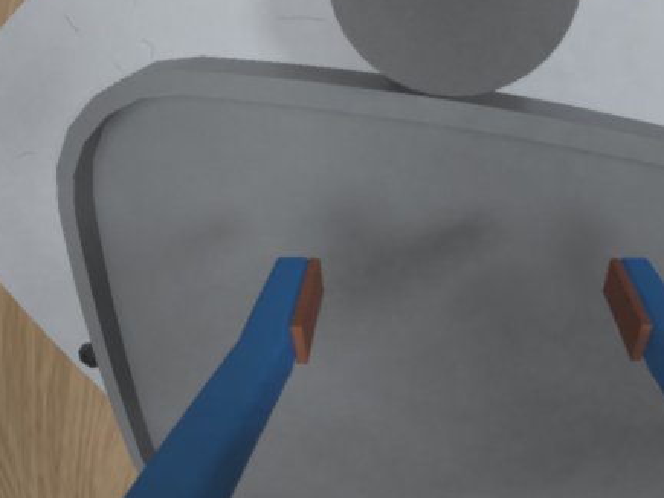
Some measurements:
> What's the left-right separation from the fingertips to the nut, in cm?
14.7 cm left, roughly.
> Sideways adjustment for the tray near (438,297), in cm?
Looks like 0.4 cm left.
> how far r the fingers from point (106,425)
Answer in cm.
I'd put it at 21.0 cm.
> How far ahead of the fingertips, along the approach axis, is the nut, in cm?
About 4.8 cm along the axis.
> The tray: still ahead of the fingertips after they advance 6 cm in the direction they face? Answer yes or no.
No
